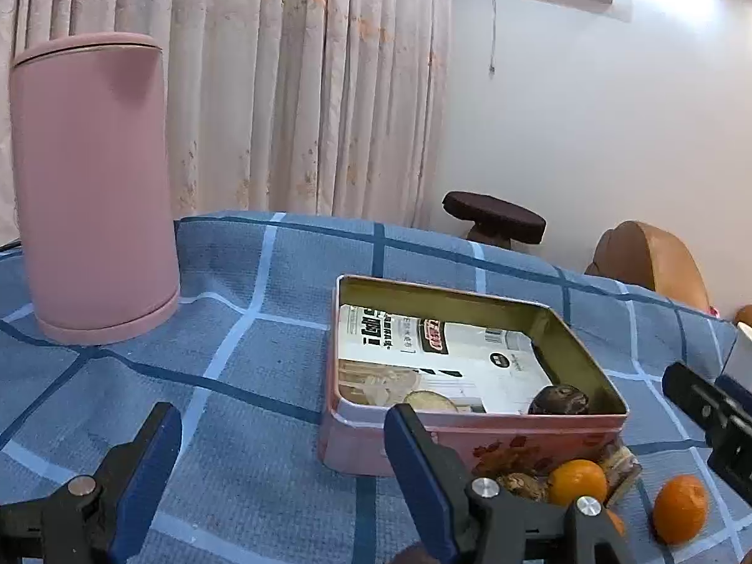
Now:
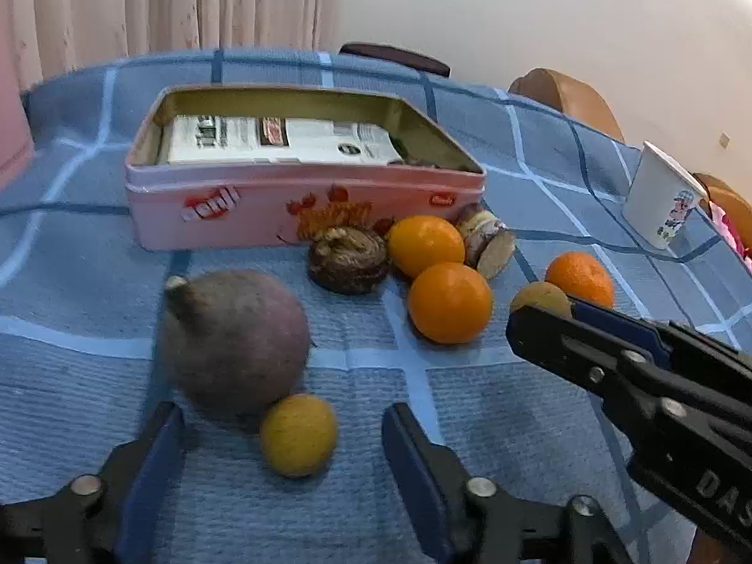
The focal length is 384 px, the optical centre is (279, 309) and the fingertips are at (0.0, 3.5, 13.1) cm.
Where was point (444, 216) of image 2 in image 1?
[592, 456]
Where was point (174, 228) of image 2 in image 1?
[368, 458]
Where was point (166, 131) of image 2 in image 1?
[334, 322]
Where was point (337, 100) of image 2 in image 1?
[492, 305]
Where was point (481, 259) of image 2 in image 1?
[615, 493]
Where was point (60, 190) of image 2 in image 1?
[225, 368]
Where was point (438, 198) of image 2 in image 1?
[589, 439]
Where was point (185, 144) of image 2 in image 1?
[351, 339]
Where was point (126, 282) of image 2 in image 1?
[318, 509]
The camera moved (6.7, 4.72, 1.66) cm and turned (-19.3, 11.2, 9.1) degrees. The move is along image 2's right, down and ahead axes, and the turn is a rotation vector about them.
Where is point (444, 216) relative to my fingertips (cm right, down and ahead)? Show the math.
Match in image 1: (592, 456)
Lens distortion: too large to triangulate
Estimated depth ≈ 19.9 cm
Right of the camera ≈ 9.4 cm
Down from the camera ≈ -5.3 cm
From the fingertips = (right, down, depth) - fingertips = (9.4, -5.3, 19.9) - (0.0, 3.5, 13.1) = (9.4, -8.8, 6.8) cm
Is that point where the fingertips would close? no
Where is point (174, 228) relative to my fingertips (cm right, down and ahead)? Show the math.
Match in image 1: (368, 458)
Lens distortion: too large to triangulate
Estimated depth ≈ 18.6 cm
Right of the camera ≈ -5.3 cm
Down from the camera ≈ -4.1 cm
From the fingertips = (right, down, depth) - fingertips = (-5.3, -4.1, 18.6) - (0.0, 3.5, 13.1) = (-5.3, -7.6, 5.5) cm
Is that point where the fingertips would close? no
